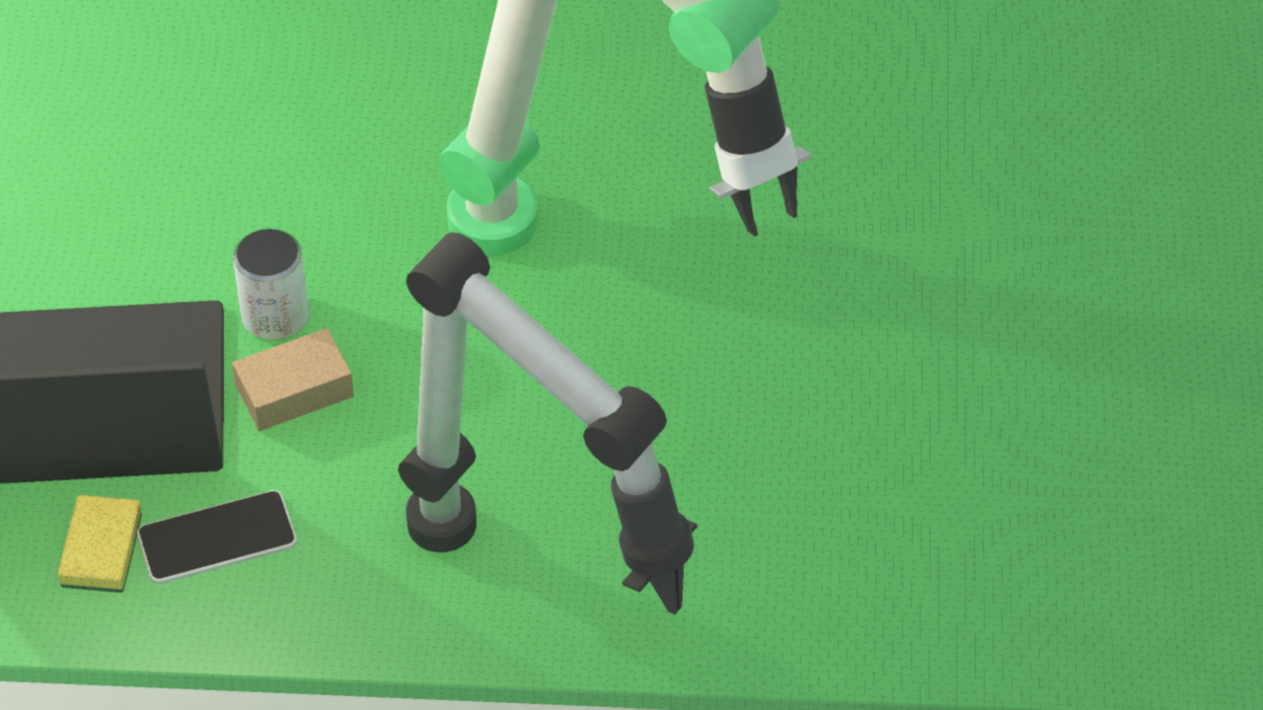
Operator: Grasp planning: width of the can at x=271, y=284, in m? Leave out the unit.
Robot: 0.07
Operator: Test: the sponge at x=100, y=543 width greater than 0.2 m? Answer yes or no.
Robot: no
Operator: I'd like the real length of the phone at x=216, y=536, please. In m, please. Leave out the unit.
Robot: 0.16
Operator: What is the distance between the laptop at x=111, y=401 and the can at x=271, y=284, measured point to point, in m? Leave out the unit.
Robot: 0.26
